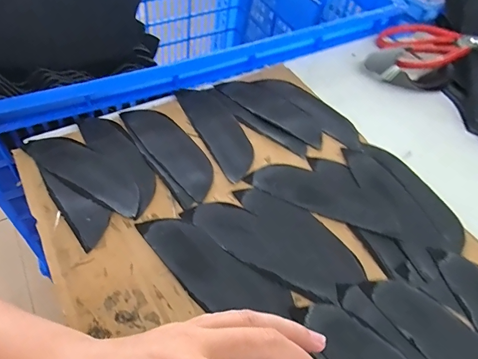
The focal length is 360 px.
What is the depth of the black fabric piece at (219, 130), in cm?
41.3
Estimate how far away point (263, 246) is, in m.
0.33
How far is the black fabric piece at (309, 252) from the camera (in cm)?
33.8
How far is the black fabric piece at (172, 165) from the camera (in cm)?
39.6
